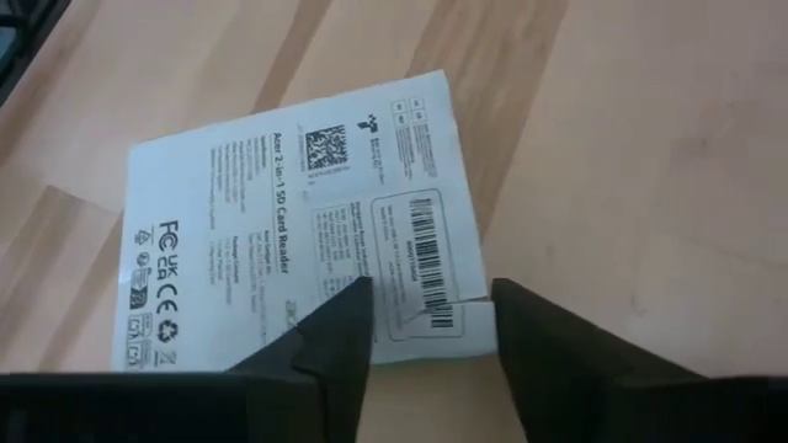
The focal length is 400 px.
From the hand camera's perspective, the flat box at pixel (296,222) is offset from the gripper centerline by 0.014m up.
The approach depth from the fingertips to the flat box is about 0.015m.
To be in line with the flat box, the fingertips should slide 0.040m left.
